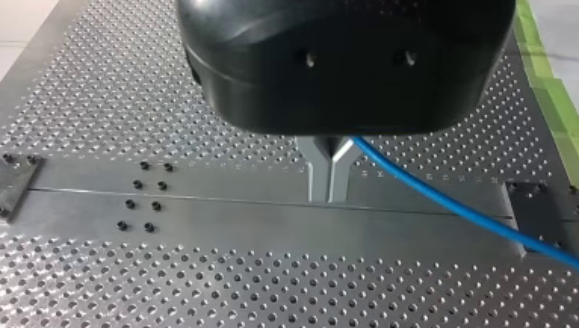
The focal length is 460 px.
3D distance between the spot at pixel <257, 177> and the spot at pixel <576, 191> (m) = 0.389
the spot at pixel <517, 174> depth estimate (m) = 0.576
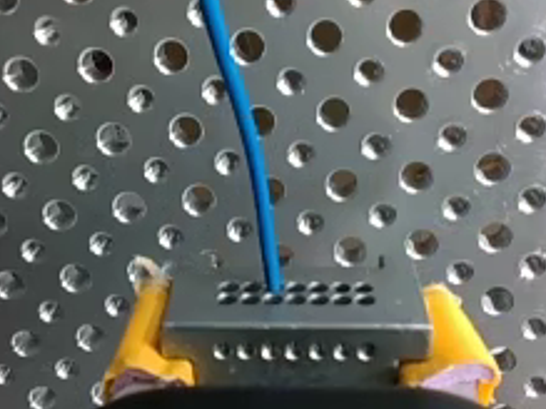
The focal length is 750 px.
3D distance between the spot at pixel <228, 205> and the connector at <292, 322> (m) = 0.094
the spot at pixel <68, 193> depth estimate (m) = 0.210
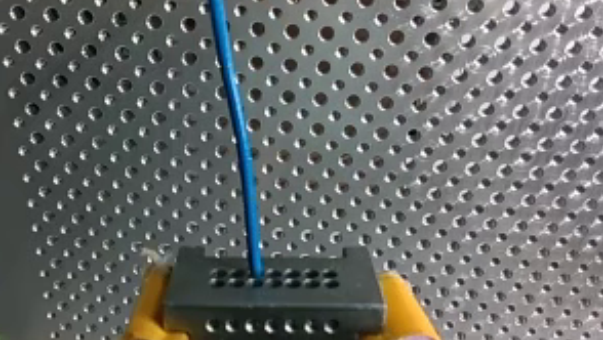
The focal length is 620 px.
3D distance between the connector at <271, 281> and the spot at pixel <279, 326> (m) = 0.010
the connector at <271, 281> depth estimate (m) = 0.131
